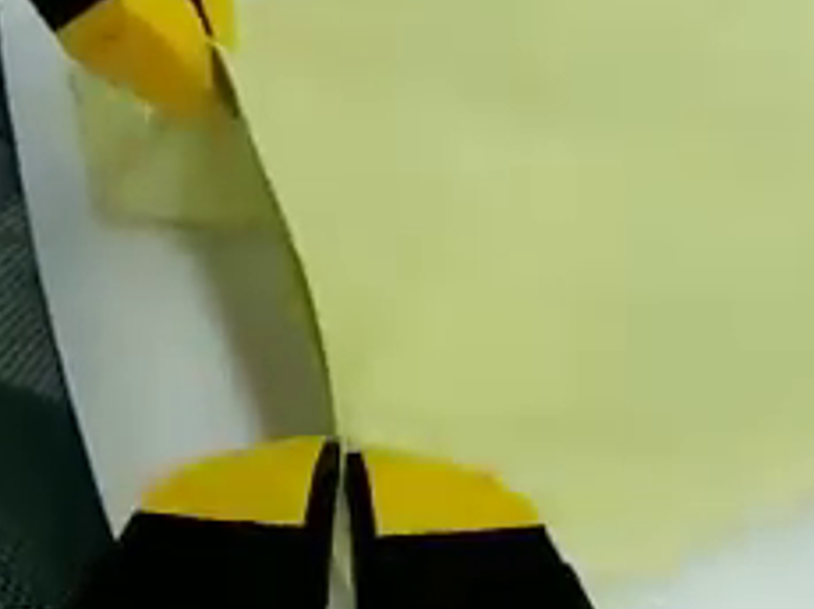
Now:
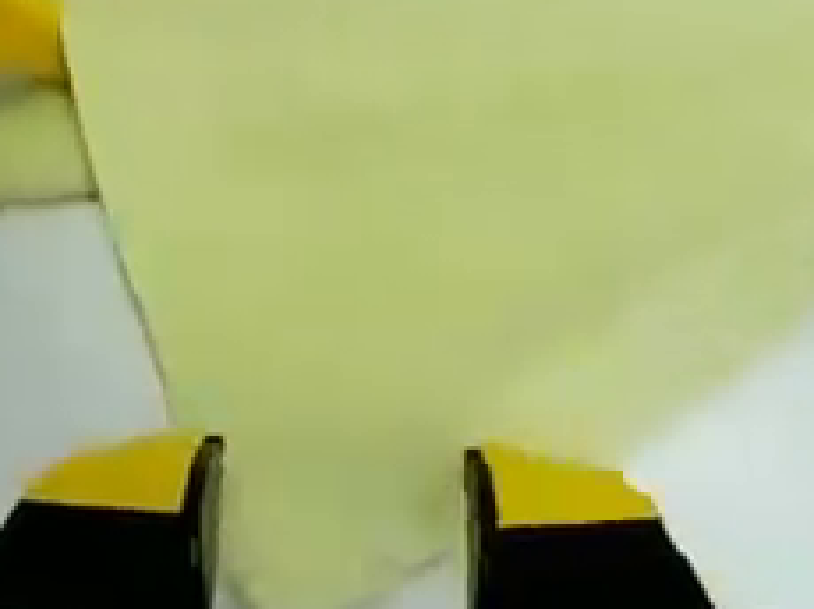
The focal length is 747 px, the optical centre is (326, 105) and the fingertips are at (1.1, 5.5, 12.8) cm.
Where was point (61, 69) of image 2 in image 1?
[226, 94]
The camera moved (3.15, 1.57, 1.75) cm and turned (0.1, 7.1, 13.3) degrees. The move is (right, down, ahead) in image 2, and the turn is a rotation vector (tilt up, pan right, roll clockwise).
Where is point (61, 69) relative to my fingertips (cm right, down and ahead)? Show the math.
Match in image 1: (226, 94)
Lens distortion: too large to triangulate
Depth by eye: about 22.4 cm
Right of the camera: about -8.3 cm
Down from the camera: about -1.1 cm
Offset = (right, down, depth) - fingertips = (-8.3, -1.1, 22.4) - (1.1, 5.5, 12.8) = (-9.4, -6.6, 9.6) cm
Is that point where the fingertips would close? no
